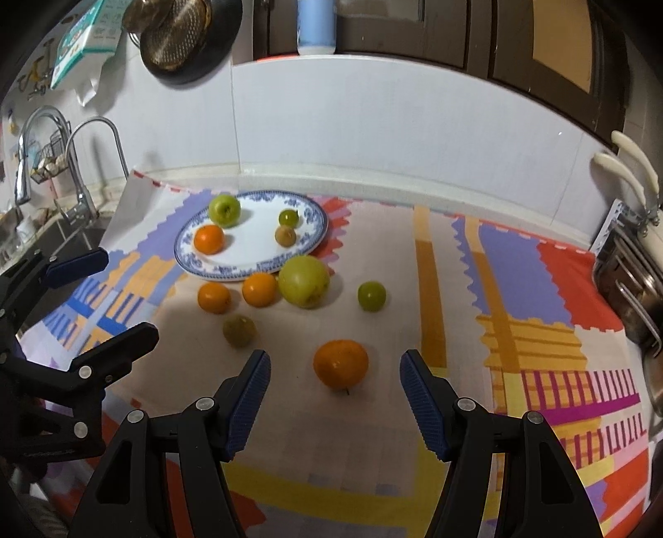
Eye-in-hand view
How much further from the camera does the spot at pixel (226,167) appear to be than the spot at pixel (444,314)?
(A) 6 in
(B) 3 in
A
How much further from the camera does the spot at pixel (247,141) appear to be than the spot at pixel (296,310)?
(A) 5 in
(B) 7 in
A
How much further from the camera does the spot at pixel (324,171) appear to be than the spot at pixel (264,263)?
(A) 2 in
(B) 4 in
B
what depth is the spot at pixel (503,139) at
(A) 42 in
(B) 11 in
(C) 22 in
B
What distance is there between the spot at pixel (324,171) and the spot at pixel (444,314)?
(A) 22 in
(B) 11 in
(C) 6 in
B
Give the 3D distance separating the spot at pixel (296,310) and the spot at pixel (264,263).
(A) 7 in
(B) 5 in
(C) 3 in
C
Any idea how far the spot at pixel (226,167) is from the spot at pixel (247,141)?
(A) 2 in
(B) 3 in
B
